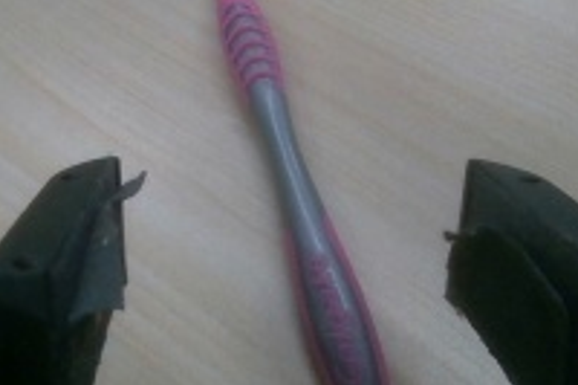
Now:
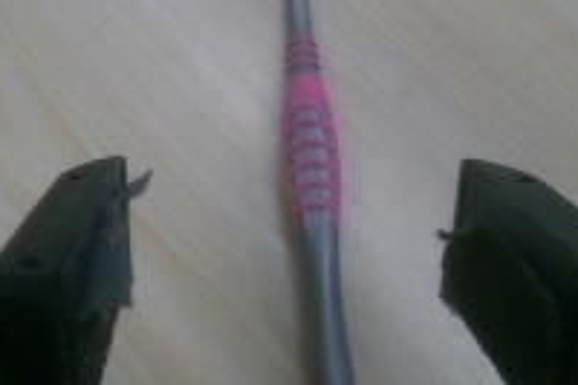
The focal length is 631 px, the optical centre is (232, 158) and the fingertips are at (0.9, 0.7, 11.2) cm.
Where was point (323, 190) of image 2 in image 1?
[267, 74]
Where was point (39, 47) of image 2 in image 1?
out of view
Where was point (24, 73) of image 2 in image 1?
out of view
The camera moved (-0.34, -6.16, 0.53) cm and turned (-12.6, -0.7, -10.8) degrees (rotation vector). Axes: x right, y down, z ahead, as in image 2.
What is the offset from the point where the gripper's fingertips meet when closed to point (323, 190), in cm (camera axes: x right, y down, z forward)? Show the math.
In image 1: (267, 74)
Lens distortion: small
Corrected for the turn = (267, 74) rotated by (12.6, 0.7, 10.8) degrees = (306, -64)
Shift in y = -64 − 190 = -254 px
Pixels from centre = -64 − 158 = -222 px
Depth = (focal length × move down − pixels from centre × move ahead) / shift = (631 × (-6.16) − (-222) × 0.53) / (-254) = (-3886.96 − (-117.66)) / (-254) = -3769.3 / (-254) = 14.8 cm
Right of the camera = (x − centre x) × depth / focal length = (323 − 232) × 14.8 / 631 = 2.1 cm
Down from the camera = (y − centre y) × depth / focal length = (190 − 158) × 14.8 / 631 = 0.8 cm
Offset = (right, down, depth) − fingertips = (2.1, 0.8, 14.8) − (0.9, 0.7, 11.2) = (1.2, 0.1, 3.6) cm
Is that point where the fingertips would close? no
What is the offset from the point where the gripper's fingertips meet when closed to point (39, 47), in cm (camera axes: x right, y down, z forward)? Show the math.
In image 1: out of view, so can't triangulate
Depth ≈ 16.4 cm
Right of the camera = (x − centre x) × depth / focal length = (39 − 232) × 16.4 / 631 = -5.0 cm
Down from the camera = (y − centre y) × depth / focal length = (47 − 158) × 16.4 / 631 = -2.9 cm
Offset = (right, down, depth) − fingertips = (-5.0, -2.9, 16.4) − (0.9, 0.7, 11.2) = (-5.9, -3.6, 5.2) cm
Is that point where the fingertips would close? no
